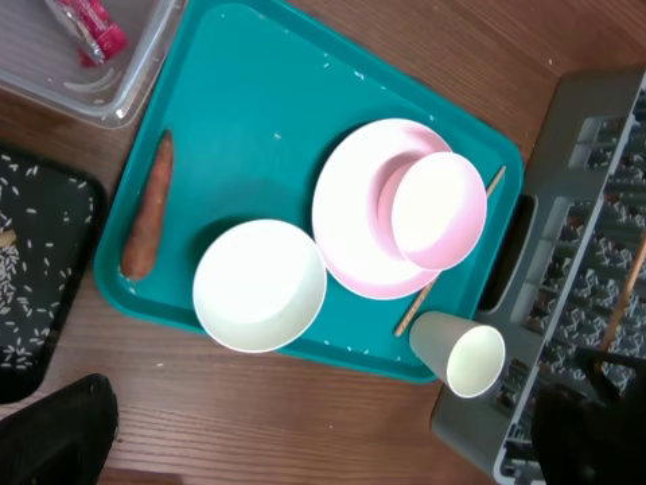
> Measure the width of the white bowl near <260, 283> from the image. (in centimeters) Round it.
around 12 cm
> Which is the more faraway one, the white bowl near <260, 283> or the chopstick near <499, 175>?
the chopstick
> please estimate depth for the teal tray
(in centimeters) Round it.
around 40 cm
